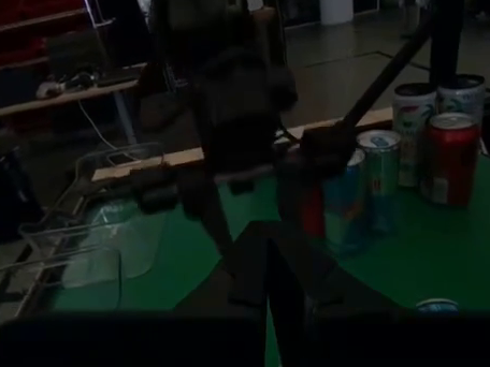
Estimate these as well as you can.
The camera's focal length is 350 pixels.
Suppose the red can at column 452, row 131 is centered in the frame; which way should the camera turn to center the blue can at column 345, row 189 instead, right or left?

Left

Suppose another picture is butted against this photo's right edge. Is the blue can at column 345, row 189 nearer that shared border than the opposite edge?

Yes

Looking at this photo directly, which side of the picture is the red can at column 452, row 131 on, right or left?

Right

Trimming the image upward from its lower edge, which of the blue can at column 345, row 189 or the red can at column 452, row 131 is the last to be trimmed off?

The red can

